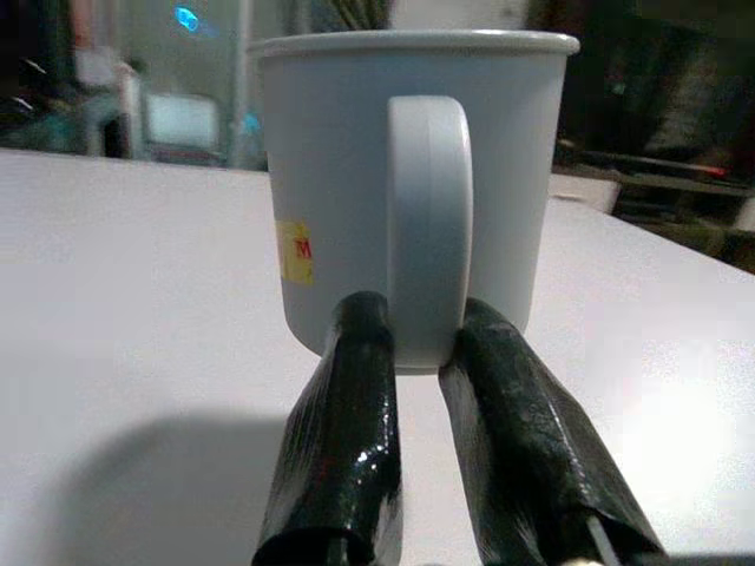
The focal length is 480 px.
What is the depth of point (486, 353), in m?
0.076
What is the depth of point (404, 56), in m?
0.095
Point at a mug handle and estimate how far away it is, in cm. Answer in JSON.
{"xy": [427, 224], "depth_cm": 7.8}
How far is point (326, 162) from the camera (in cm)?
11.0
